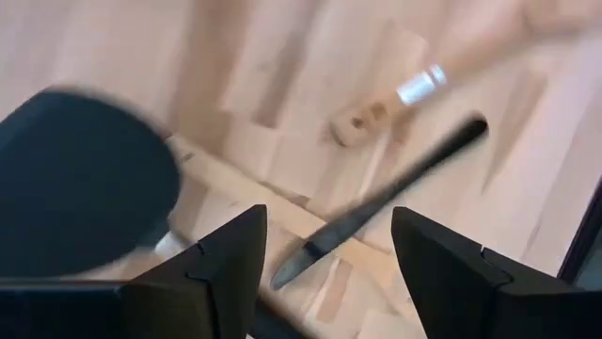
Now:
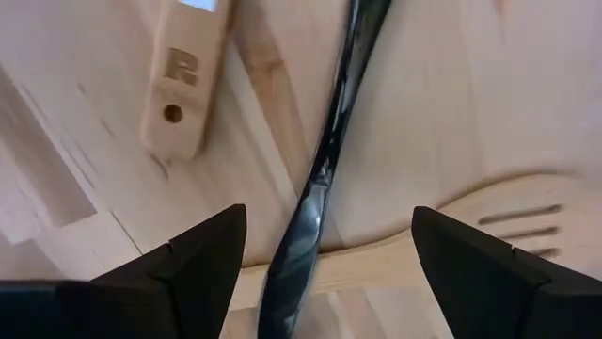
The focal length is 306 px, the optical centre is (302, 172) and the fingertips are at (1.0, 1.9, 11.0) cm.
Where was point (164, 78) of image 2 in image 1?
[368, 109]
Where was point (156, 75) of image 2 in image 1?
[366, 105]
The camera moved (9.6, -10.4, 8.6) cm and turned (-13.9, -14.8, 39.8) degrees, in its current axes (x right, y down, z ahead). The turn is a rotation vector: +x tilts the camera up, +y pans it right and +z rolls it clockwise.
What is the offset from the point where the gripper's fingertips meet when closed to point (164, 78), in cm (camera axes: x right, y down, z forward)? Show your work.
Same point in image 1: (368, 109)
Lens distortion: small
Without the rotation = (368, 109) rotated by (13.9, 14.8, -39.8) degrees = (366, -40)
Disparity in x = 366 - 164 = 202 px
Pixels from centre = 366 - 302 = 64 px
Depth = (focal length × move right - pixels from centre × move ahead) / disparity = (306 × 9.6 - 64 × 8.6) / 202 = (2937.6 - 550.4) / 202 = 2387.2 / 202 = 11.8 cm
Right of the camera = (x - centre x) × depth / focal length = (164 - 302) × 11.8 / 306 = -5.3 cm
Down from the camera = (y - centre y) × depth / focal length = (78 - 172) × 11.8 / 306 = -3.6 cm
From the fingertips = (right, down, depth) - fingertips = (-5.3, -3.6, 11.8) - (1.0, 1.9, 11.0) = (-6.3, -5.5, 0.8) cm
Would closing now pinch that exact spot? no
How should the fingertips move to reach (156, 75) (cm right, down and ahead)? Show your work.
Same point in image 1: (366, 105)
Lens distortion: small
Without the rotation = (366, 105) rotated by (13.9, 14.8, -39.8) degrees = (361, -42)
Disparity in x = 361 - 156 = 205 px
Pixels from centre = 361 - 302 = 59 px
Depth = (focal length × move right - pixels from centre × move ahead) / disparity = (306 × 9.6 - 59 × 8.6) / 205 = (2937.6 - 507.4) / 205 = 2430.2 / 205 = 11.9 cm
Right of the camera = (x - centre x) × depth / focal length = (156 - 302) × 11.9 / 306 = -5.7 cm
Down from the camera = (y - centre y) × depth / focal length = (75 - 172) × 11.9 / 306 = -3.8 cm
From the fingertips = (right, down, depth) - fingertips = (-5.7, -3.8, 11.9) - (1.0, 1.9, 11.0) = (-6.7, -5.7, 0.9) cm
Would closing now pinch that exact spot? no
